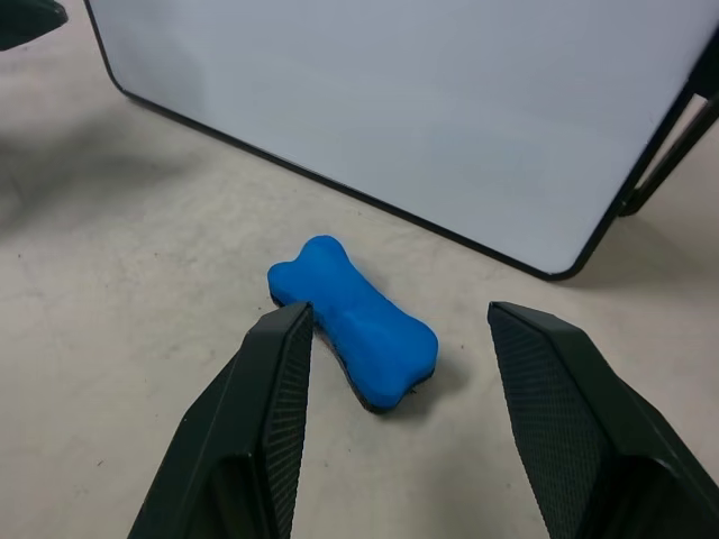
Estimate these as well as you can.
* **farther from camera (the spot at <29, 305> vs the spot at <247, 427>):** spot at <29, 305>
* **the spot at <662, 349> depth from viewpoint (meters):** 0.182
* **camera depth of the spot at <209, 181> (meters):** 0.242
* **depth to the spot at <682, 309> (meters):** 0.197
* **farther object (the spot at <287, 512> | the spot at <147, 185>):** spot at <147, 185>
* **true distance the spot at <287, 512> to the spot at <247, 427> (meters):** 0.021
